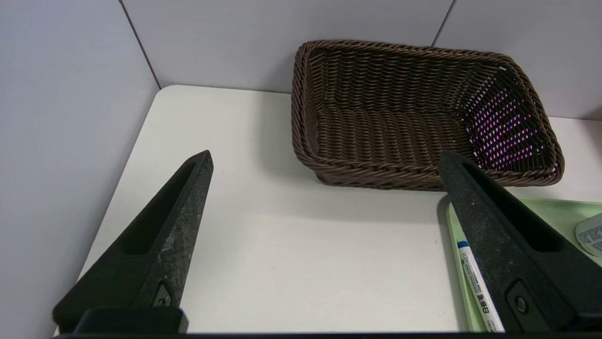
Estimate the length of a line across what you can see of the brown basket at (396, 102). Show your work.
Actual size ≈ 29.9 cm
Edges: (292, 109), (550, 128)
Apparent size = √((550 - 292)² + (128 - 109)²) = 259 px
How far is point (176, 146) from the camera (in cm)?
42.9
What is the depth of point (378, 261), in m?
0.357
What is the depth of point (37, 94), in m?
0.273
